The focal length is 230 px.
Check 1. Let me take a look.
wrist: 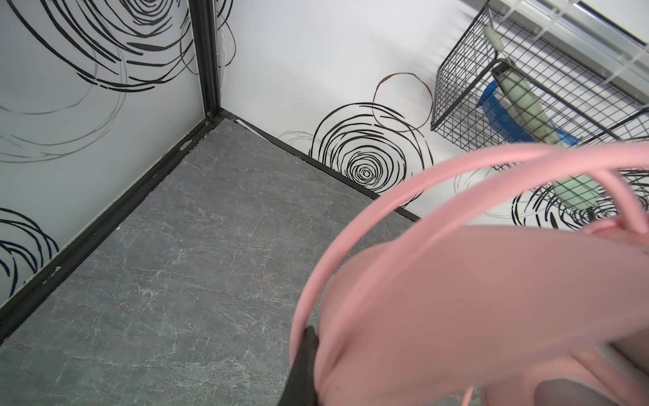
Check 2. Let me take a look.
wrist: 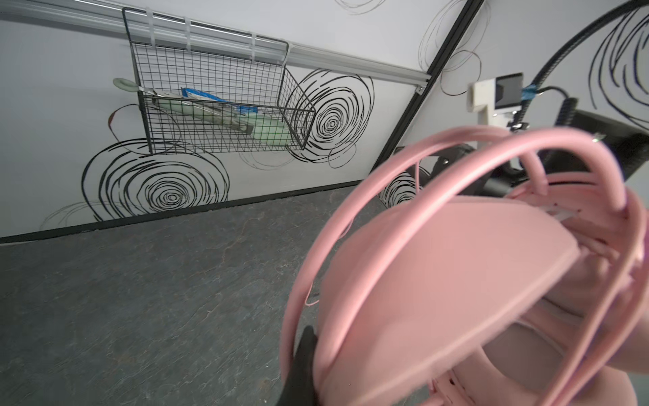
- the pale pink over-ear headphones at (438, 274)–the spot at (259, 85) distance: 538mm
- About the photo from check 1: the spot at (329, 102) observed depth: 510mm
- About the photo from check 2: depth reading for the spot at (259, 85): 495mm
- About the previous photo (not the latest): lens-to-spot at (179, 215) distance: 428mm
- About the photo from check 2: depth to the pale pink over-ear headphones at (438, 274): 57mm
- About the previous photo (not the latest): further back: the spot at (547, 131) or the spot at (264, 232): the spot at (264, 232)
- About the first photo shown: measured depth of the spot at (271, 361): 369mm
